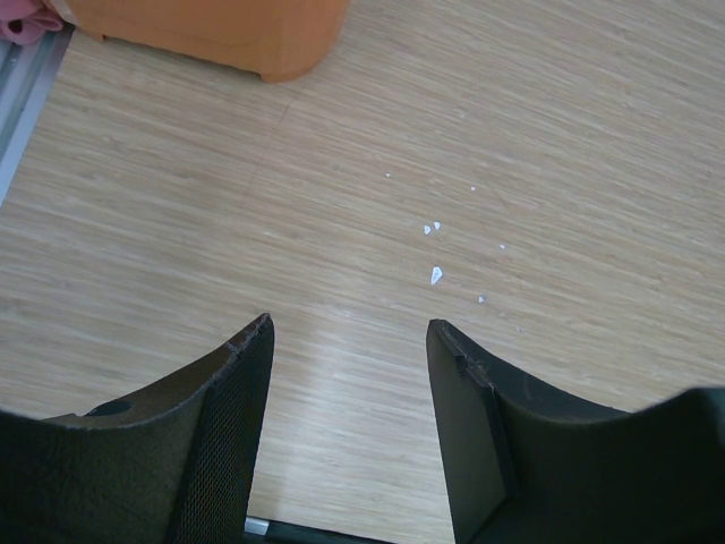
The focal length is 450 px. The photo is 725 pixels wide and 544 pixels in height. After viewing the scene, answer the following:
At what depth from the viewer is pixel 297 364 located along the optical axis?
35.9 cm

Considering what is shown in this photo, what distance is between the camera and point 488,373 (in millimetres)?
96

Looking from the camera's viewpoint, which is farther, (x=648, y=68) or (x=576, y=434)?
(x=648, y=68)

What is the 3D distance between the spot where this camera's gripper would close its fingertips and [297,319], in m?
0.221

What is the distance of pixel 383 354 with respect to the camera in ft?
1.228

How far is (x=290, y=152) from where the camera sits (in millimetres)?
380

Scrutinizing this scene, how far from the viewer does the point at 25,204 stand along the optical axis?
33.5 cm

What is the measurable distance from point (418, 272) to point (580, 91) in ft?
0.848

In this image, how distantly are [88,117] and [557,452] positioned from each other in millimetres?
411

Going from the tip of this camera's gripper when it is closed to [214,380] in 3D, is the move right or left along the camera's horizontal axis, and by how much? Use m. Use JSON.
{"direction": "left", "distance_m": 0.027}

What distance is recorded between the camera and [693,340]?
43.6 centimetres

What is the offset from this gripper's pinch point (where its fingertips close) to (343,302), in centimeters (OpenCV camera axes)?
(-1.3, 0.5, 22.4)

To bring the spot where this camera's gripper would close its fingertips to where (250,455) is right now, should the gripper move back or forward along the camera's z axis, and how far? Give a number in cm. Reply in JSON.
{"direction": "back", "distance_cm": 3.1}

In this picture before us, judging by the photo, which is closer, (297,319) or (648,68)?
(297,319)

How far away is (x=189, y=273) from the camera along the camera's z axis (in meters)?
0.352

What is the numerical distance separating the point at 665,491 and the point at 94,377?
0.372m

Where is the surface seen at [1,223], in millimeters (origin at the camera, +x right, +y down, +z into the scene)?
(-272, -38, 330)

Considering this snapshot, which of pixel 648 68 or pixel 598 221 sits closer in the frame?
pixel 598 221

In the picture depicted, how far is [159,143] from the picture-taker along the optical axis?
0.360 m

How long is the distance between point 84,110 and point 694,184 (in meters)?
0.581

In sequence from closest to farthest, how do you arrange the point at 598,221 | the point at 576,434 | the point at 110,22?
the point at 576,434 → the point at 110,22 → the point at 598,221

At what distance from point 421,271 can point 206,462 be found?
32.0 cm

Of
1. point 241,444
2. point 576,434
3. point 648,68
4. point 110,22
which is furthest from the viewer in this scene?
point 648,68

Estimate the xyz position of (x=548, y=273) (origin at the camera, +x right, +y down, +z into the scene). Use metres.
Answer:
(0.173, -0.001, 0.414)

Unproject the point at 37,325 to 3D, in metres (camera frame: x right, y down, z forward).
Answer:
(-0.242, 0.038, 0.326)

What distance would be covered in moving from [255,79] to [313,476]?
0.334 metres

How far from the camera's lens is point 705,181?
46.3 cm
